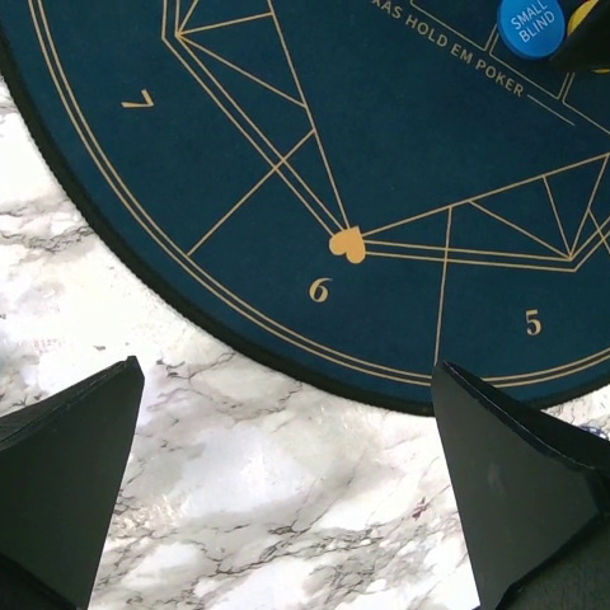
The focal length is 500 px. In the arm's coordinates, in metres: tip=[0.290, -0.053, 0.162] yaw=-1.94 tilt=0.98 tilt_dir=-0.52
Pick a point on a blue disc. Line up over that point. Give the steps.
Blue disc: pixel (530, 24)
Going straight down, the gripper lands at: (242, 365)
Offset right in the picture ≈ 0.190 m
Offset up in the picture ≈ 0.229 m
Picture right, in the arm's axes = (cos(yaw), sin(yaw)) = (cos(-1.94), sin(-1.94)) = (-0.361, -0.933)
Picture up, in the arm's axes = (-sin(yaw), cos(yaw)) = (0.933, -0.361)
Move = offset right × picture right + offset up × picture up = 0.190 × (-0.361, -0.933) + 0.229 × (0.933, -0.361) = (0.145, -0.260) m
Goal = tip + move = (0.290, -0.053) + (0.145, -0.260) = (0.435, -0.313) m
Length of the move = √(0.145² + (-0.260)²) = 0.298 m
Lined up before the move (within 0.02 m)? 0.298 ≥ 0.02, so no
